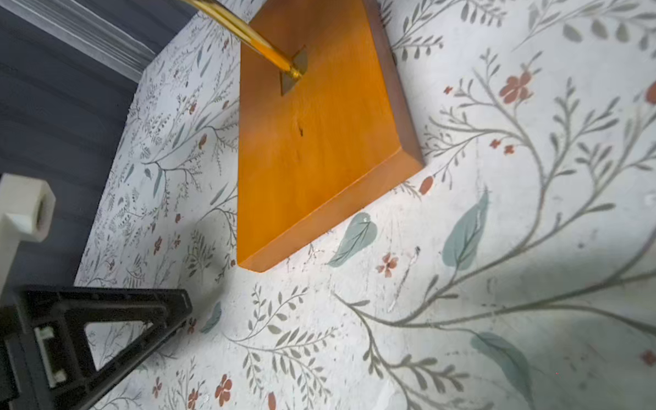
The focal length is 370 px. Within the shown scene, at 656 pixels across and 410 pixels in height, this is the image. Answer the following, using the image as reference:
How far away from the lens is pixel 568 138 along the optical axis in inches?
5.04

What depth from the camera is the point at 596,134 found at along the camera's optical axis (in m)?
0.12

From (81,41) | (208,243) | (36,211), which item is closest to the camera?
(36,211)

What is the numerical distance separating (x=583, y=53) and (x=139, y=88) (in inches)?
28.37

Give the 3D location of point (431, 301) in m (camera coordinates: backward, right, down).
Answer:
(-0.147, 0.043, 0.037)

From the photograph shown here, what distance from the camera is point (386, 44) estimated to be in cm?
21.4

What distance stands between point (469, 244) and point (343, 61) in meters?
0.12

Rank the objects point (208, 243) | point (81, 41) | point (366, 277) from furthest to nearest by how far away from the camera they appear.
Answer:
1. point (81, 41)
2. point (208, 243)
3. point (366, 277)

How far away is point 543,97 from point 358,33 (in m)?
0.11

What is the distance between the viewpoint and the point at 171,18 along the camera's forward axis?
0.64 m

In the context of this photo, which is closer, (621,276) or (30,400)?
(621,276)

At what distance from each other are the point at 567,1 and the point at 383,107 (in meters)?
0.08

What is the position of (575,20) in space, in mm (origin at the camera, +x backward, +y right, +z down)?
(-141, 99, -68)

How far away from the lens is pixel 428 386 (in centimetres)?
13.6

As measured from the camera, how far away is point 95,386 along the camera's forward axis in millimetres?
195

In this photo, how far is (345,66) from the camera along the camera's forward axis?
20.9 cm

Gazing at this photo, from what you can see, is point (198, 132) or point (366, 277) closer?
point (366, 277)

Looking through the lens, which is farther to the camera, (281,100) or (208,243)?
(208,243)

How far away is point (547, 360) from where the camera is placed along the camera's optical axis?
109 millimetres

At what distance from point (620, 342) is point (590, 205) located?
0.04 m

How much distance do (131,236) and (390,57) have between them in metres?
0.39

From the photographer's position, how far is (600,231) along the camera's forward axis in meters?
0.11

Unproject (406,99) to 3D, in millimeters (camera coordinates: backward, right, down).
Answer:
(-198, 43, -52)
